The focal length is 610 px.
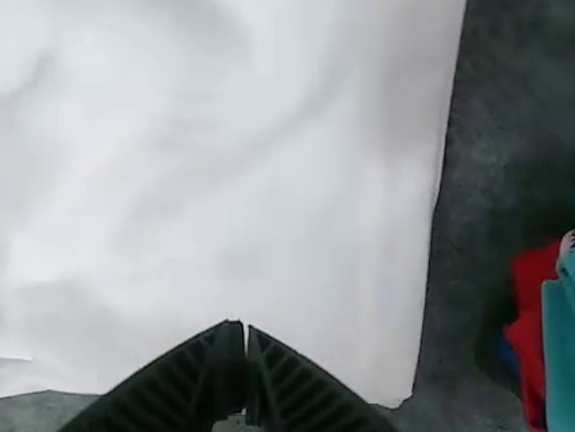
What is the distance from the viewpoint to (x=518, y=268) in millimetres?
182

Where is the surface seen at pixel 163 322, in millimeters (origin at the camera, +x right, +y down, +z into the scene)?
(-43, 37, 207)

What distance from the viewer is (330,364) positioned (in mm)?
214

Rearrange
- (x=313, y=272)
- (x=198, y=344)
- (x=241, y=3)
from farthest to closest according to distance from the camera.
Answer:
1. (x=313, y=272)
2. (x=241, y=3)
3. (x=198, y=344)

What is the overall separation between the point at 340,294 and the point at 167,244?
0.060 meters

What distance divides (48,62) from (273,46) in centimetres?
6.5

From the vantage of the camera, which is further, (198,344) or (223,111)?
(223,111)

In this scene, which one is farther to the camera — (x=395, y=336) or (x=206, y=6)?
(x=395, y=336)

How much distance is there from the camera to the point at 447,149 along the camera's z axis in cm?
18.5

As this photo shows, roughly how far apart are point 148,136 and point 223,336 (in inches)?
3.20

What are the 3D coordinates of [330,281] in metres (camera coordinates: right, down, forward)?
(0.014, 0.022, 0.202)

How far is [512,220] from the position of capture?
7.58 inches

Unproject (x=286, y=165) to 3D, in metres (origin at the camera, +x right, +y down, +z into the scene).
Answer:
(0.000, -0.015, 0.187)

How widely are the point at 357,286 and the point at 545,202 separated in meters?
0.064

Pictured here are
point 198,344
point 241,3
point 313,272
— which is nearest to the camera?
point 198,344

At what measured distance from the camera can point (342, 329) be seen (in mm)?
208

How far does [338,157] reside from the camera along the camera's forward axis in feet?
0.609

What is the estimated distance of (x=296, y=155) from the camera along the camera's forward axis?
18.5 centimetres

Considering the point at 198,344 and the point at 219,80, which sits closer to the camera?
the point at 198,344

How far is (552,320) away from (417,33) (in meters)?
0.085

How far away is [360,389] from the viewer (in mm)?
217

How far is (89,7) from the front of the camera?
0.171m

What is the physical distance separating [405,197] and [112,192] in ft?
0.299
